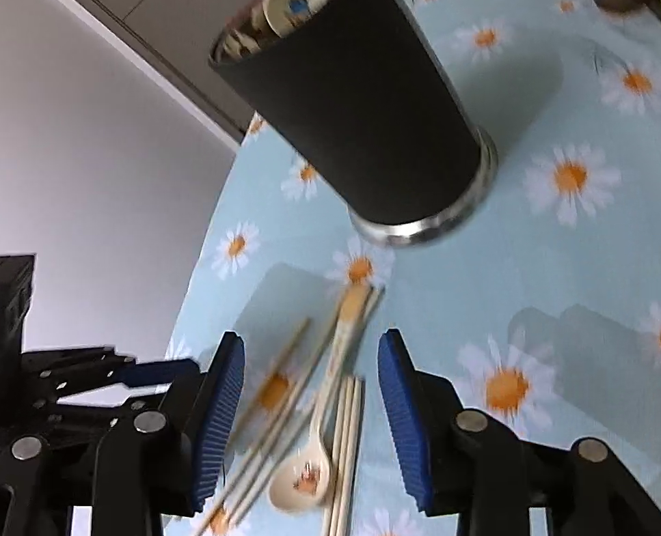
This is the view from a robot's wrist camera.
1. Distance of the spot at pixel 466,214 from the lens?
approximately 25.8 cm
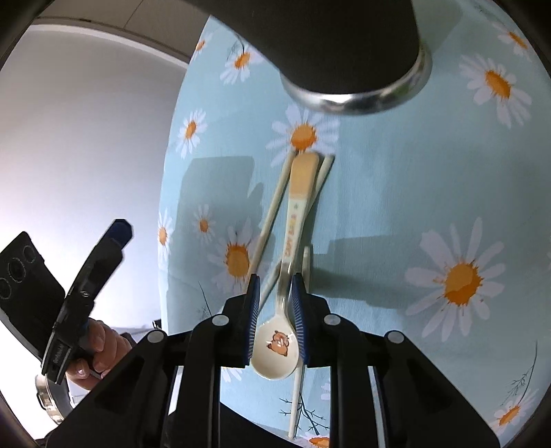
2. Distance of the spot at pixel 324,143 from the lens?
approximately 12.3 cm
